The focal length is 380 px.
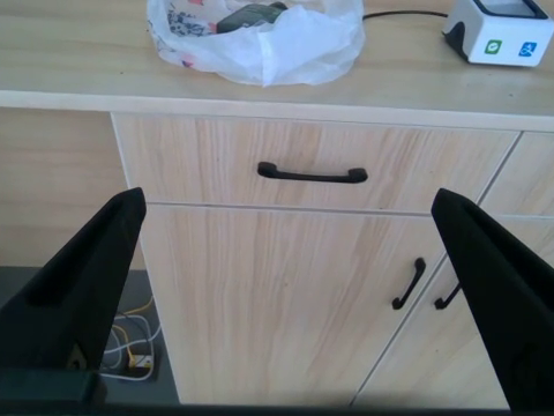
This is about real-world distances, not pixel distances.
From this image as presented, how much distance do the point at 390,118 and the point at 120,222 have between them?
0.368m

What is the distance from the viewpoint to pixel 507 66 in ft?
1.718

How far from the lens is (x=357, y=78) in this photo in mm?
461

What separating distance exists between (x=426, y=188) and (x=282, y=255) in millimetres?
219

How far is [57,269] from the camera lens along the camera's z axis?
87 millimetres

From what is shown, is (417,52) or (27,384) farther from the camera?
(417,52)

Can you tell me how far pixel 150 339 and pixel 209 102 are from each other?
98.5 centimetres

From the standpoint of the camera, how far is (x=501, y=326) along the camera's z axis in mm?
93

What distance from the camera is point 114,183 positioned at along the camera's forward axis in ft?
3.509

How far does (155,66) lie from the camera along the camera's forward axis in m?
0.448

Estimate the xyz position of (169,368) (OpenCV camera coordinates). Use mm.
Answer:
(-320, 479, 1129)

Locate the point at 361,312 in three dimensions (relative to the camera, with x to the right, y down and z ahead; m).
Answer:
(0.152, 0.186, 0.684)

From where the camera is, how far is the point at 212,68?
0.409 m

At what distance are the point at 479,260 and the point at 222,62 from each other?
334 millimetres

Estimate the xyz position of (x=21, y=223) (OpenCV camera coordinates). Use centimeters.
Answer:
(-79.6, 4.9, 117.2)

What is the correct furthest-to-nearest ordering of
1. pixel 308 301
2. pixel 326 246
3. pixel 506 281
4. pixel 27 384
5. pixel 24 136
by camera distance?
pixel 24 136 > pixel 308 301 > pixel 326 246 > pixel 506 281 > pixel 27 384

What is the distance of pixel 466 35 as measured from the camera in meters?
0.519

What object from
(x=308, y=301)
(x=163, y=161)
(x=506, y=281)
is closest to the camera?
(x=506, y=281)

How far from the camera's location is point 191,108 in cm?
40.1

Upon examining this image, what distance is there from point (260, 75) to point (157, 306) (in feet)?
1.503

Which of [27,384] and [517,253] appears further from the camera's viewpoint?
[517,253]

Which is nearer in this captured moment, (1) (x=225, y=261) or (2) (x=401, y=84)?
(2) (x=401, y=84)

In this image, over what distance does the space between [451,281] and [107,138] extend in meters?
0.839
